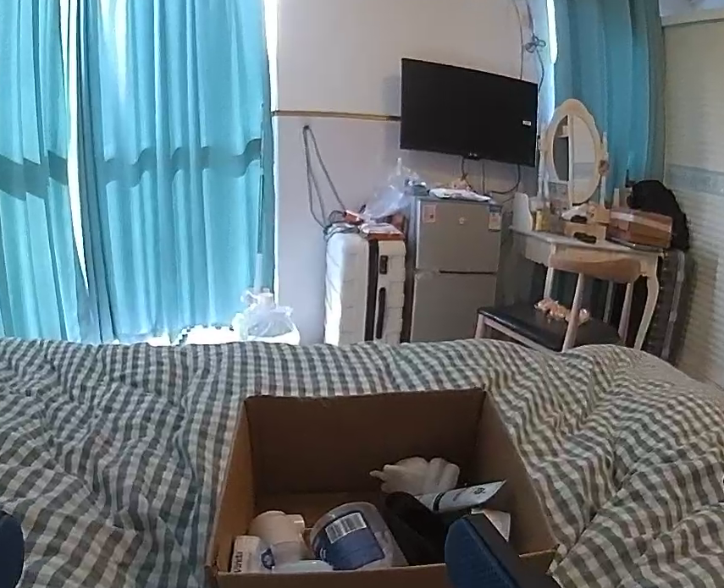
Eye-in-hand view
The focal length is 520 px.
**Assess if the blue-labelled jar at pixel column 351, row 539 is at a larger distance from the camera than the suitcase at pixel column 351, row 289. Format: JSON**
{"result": false}

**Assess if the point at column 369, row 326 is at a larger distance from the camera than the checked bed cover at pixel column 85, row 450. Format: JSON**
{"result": true}

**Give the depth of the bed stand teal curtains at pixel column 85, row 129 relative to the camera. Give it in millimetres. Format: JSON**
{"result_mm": 2050}

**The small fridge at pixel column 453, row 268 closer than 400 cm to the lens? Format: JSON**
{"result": true}

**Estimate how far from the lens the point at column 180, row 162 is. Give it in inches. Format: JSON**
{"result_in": 89.1}

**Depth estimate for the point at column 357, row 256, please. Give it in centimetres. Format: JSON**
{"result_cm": 205.1}

